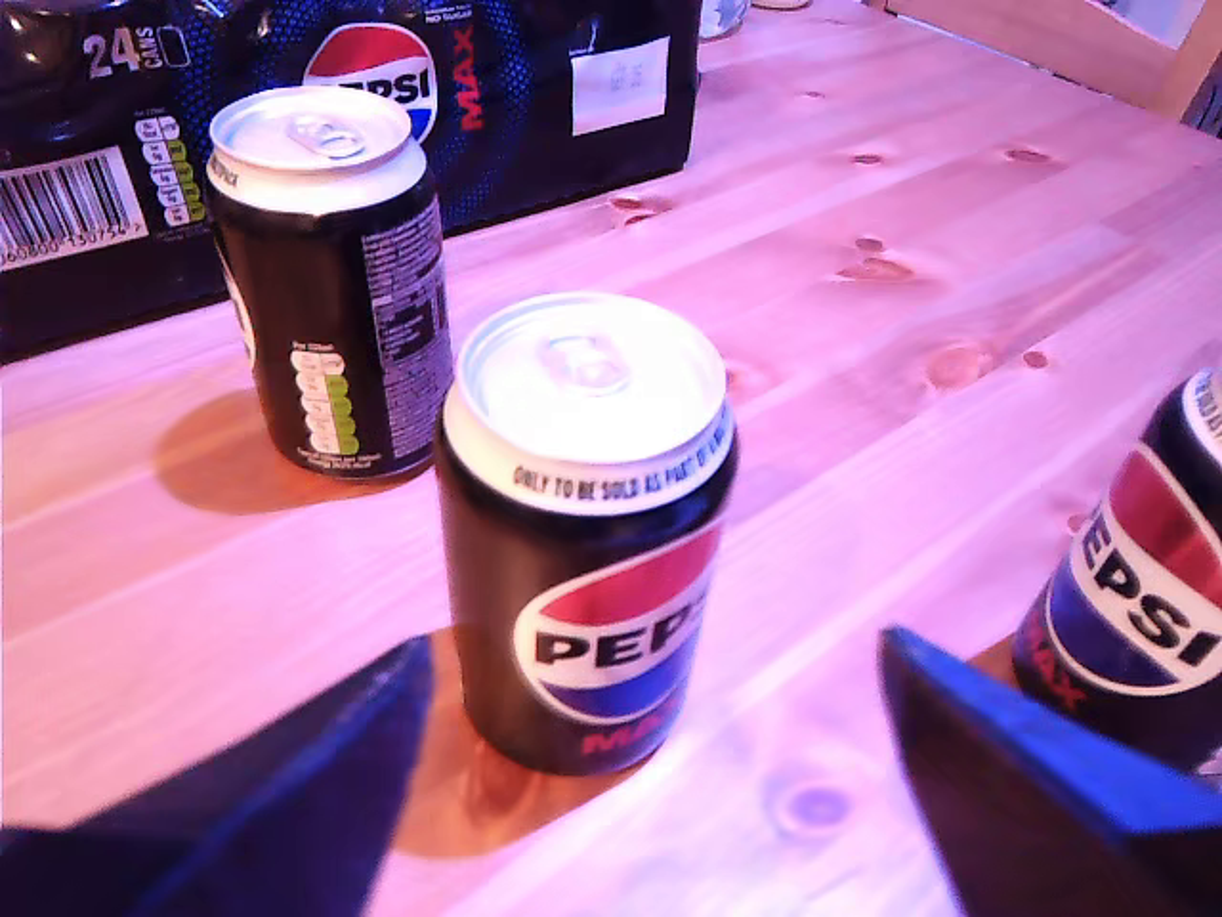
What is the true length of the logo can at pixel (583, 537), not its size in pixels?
approx. 4.7 inches
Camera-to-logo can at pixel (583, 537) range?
approx. 6.4 inches
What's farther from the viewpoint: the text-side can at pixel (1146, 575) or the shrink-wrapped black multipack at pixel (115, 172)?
the shrink-wrapped black multipack
